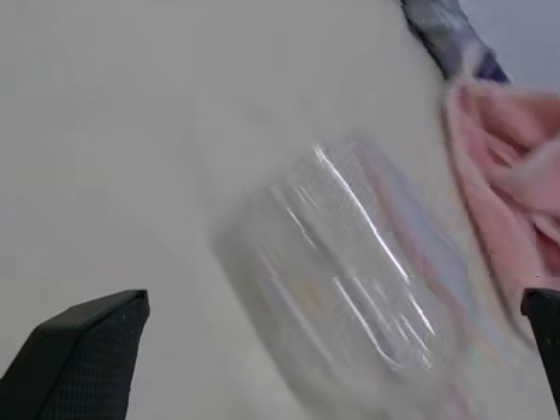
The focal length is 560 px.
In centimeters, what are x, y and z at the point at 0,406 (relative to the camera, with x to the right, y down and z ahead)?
(-3.2, 2.2, 6.1)

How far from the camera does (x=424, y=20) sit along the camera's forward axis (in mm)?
590

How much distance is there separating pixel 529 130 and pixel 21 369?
0.54m

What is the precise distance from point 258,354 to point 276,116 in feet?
0.46

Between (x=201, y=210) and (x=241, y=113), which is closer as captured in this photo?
(x=201, y=210)

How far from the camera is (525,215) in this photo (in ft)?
1.55

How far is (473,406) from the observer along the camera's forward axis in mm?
275

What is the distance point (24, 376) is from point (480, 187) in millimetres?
422

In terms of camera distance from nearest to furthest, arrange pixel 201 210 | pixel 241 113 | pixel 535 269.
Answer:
pixel 201 210 < pixel 241 113 < pixel 535 269

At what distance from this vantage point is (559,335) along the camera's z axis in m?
0.09

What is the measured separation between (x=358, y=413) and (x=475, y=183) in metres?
0.28

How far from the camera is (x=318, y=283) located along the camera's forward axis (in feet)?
0.79

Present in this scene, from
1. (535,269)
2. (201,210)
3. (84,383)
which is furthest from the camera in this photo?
(535,269)

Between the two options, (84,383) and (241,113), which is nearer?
(84,383)

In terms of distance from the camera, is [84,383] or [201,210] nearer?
[84,383]

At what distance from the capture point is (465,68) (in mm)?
557

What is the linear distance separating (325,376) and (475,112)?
39.4 cm

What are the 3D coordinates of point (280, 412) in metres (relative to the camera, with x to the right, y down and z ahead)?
(0.000, 0.070, 0.186)

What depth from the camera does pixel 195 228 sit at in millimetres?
207

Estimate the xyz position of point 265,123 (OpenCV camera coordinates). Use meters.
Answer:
(-0.007, -0.042, 0.281)

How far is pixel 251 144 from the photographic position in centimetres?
26.3

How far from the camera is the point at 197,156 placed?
230 millimetres
